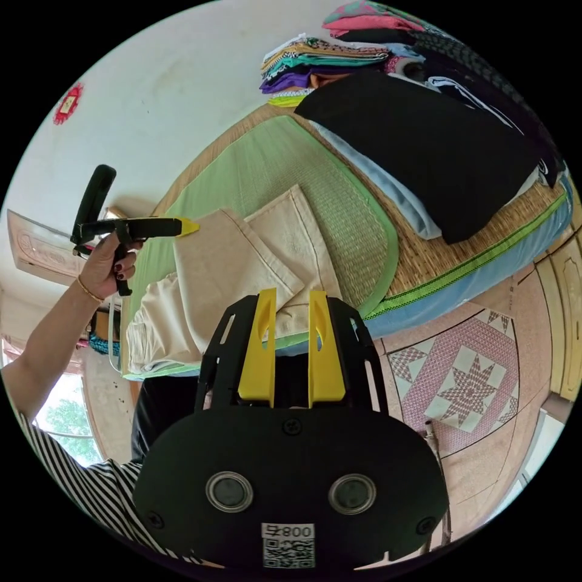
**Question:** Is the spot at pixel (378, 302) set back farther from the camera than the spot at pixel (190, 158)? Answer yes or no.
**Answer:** No

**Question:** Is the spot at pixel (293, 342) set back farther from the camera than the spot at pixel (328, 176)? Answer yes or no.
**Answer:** No

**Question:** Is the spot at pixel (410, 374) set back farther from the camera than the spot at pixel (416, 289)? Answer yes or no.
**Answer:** Yes

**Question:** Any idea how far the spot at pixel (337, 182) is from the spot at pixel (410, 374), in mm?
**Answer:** 897 millimetres

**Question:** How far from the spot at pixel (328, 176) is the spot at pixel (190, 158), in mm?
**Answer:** 1358 millimetres

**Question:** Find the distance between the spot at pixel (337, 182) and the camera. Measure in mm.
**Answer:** 286 millimetres

